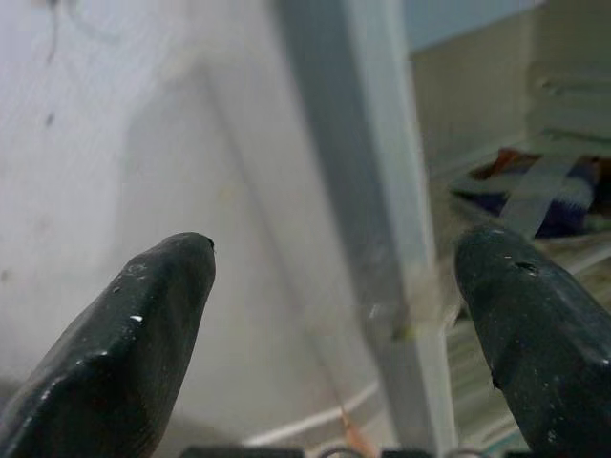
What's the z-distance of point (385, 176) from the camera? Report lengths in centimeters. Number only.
12.1
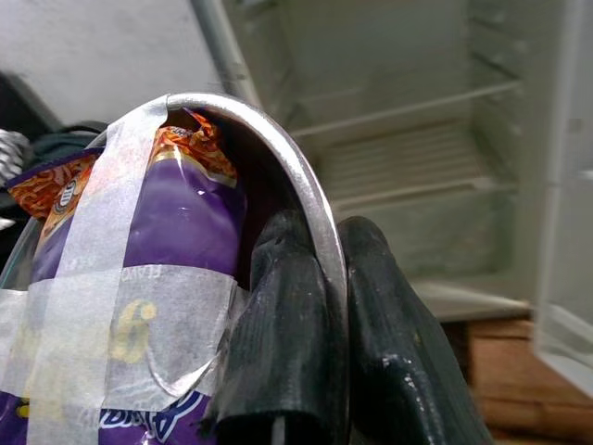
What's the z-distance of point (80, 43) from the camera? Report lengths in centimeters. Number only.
97.2
